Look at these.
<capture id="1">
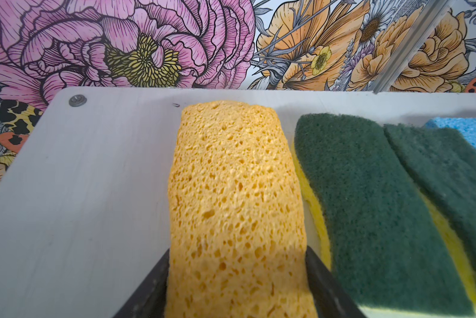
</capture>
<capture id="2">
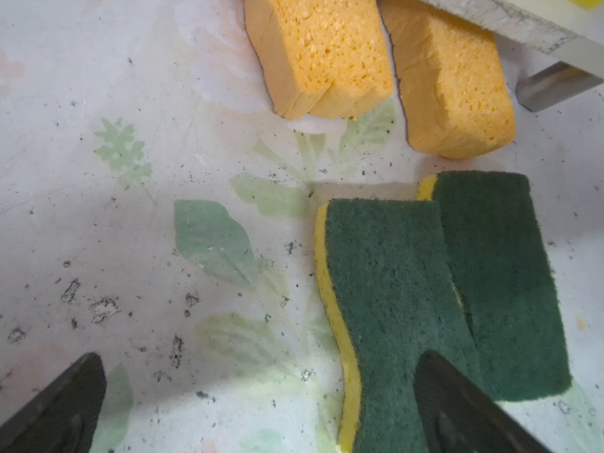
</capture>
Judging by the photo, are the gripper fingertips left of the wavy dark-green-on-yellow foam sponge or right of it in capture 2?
left
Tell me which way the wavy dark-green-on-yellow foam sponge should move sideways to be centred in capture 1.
left
